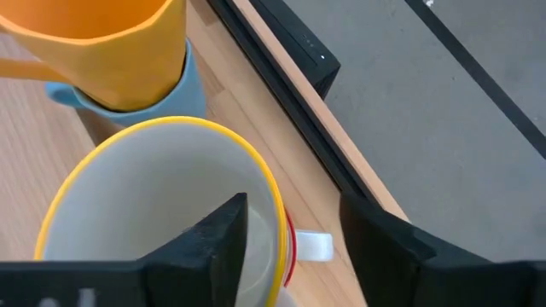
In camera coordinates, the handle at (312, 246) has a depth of 7 inches.
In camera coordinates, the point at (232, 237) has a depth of 3 inches.
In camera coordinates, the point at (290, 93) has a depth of 11 inches.
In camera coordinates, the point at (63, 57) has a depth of 5 inches.
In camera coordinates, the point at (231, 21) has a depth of 12 inches.
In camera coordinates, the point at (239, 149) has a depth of 4 inches.
